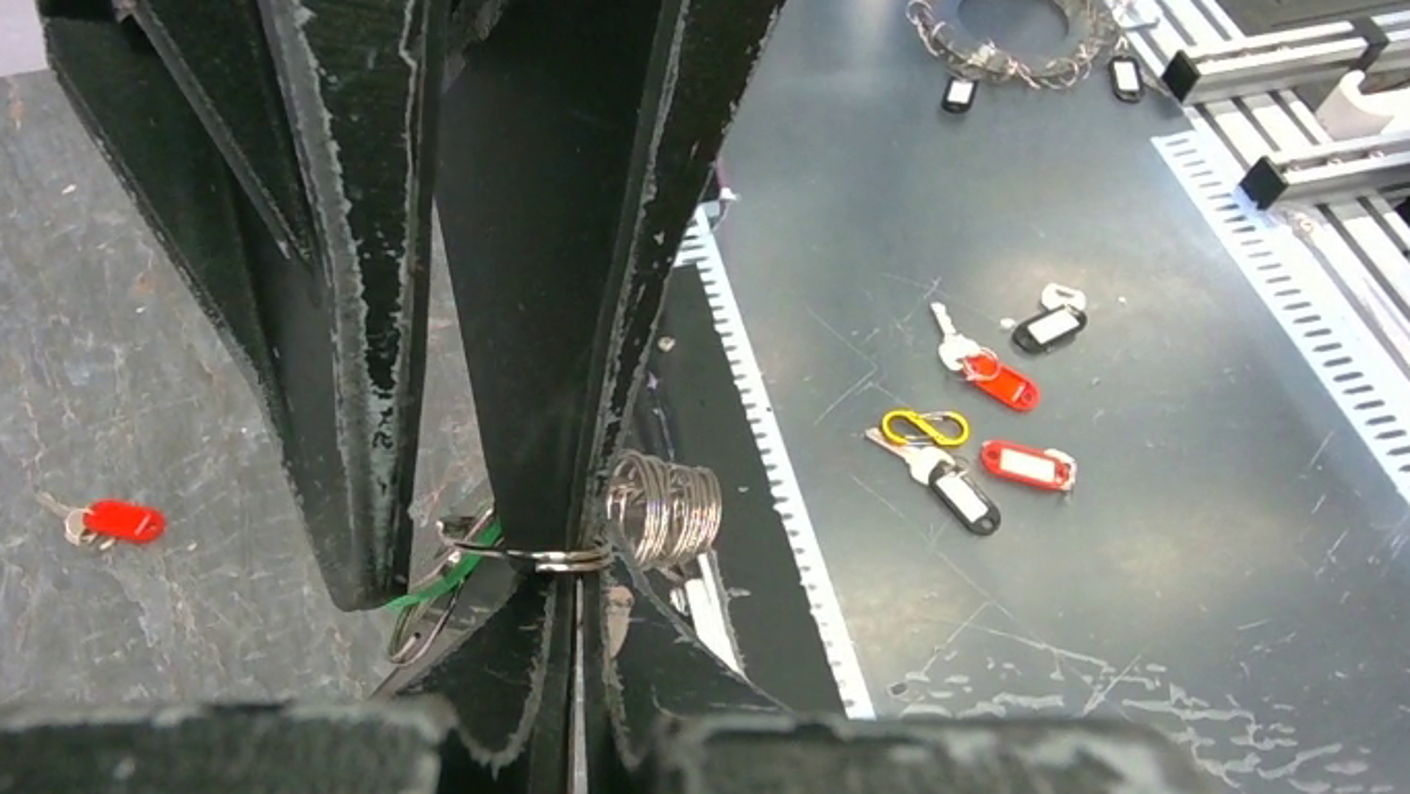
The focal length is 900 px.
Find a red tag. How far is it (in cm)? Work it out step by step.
Position in the image: (116, 517)
Edge pixels: (86, 513), (163, 528)
Span in pixels = sqrt((163 - 86)^2 + (528 - 513)^2) = 78 px
Actual span: about 4.8 cm
Depth = focal length * actual span / span in pixels = 900 * 4.8 / 78 = 55.4 cm
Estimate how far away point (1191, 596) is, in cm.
48.3
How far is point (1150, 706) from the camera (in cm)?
45.6
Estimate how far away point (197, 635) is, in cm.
49.7
